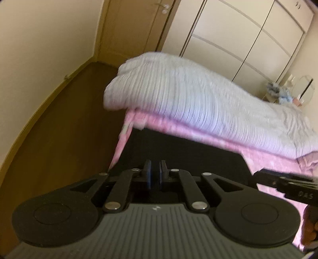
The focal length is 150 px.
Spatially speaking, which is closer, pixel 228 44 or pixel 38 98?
pixel 38 98

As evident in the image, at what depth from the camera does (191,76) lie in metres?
0.693

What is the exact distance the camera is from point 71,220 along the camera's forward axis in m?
0.045

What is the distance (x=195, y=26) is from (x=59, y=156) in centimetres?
194.4

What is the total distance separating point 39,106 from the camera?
946mm

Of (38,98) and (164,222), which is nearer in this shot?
(164,222)

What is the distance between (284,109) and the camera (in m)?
1.136

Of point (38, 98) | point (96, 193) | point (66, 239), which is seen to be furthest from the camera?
point (38, 98)

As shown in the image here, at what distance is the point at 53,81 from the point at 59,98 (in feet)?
0.632

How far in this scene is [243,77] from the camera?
1.891 m

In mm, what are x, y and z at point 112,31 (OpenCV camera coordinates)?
(-548, -1195, 1508)

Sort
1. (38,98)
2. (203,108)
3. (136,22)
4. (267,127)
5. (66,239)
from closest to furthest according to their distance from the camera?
1. (66,239)
2. (203,108)
3. (267,127)
4. (38,98)
5. (136,22)

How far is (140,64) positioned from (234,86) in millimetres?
632

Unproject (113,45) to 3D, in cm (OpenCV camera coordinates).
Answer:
(-55.7, -105.7, 163.9)

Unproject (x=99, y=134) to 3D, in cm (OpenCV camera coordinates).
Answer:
(-45.1, 4.6, 111.4)

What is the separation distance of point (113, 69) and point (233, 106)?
1648 millimetres

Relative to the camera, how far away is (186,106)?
23.31 inches

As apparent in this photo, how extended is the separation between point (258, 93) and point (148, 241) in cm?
271.3

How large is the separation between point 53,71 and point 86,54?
2.254ft

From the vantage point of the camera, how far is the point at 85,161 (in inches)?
36.47

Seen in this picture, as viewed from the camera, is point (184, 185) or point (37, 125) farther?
point (37, 125)

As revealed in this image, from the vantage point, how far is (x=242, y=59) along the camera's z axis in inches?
66.67

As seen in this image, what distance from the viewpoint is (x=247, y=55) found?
1642 mm
